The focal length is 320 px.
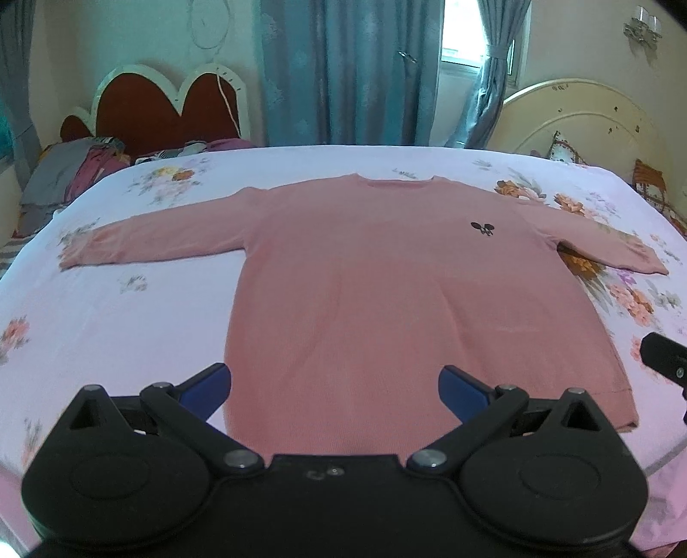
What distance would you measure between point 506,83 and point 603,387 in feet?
5.199

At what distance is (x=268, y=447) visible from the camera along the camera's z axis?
234mm

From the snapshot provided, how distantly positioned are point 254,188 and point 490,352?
0.500 meters

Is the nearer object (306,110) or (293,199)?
(293,199)

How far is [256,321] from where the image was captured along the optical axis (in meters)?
0.333

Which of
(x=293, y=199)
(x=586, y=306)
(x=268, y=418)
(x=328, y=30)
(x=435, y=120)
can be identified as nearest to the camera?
(x=268, y=418)

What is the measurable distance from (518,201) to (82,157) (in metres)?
1.829

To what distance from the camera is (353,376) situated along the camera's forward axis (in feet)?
0.936

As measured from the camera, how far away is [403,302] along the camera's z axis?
13.97 inches

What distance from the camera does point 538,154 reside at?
1465mm

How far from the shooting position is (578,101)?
3.863 feet

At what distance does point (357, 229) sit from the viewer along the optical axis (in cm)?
47.6

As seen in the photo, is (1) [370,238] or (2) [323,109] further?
(2) [323,109]

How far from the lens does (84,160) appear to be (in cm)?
112.8

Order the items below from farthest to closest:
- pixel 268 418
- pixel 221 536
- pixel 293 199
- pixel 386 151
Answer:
pixel 386 151 > pixel 293 199 > pixel 268 418 > pixel 221 536

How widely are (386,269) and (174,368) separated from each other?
275 millimetres

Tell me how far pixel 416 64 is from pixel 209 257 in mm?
1373

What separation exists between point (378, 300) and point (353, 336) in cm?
6.0

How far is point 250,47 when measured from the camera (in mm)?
1214

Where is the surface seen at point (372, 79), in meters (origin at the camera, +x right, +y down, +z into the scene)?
(0.169, -1.005, 1.277)

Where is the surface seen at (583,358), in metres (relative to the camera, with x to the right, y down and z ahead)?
(0.289, 0.079, 0.287)

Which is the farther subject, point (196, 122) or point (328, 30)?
point (196, 122)

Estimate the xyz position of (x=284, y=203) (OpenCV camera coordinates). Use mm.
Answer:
(-94, -153, 542)
